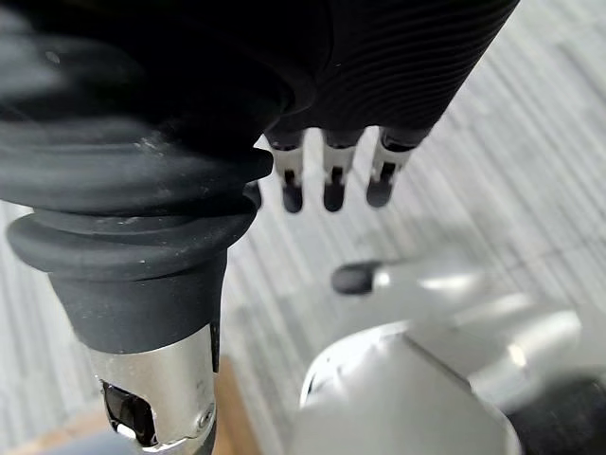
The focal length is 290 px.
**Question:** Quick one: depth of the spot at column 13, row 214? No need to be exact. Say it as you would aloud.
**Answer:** Eighty-three centimetres

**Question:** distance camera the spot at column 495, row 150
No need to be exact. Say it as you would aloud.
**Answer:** Fifty-six centimetres

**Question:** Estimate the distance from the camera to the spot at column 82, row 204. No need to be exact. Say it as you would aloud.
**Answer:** Six centimetres

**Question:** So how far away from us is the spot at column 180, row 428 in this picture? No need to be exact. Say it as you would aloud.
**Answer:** Fourteen centimetres

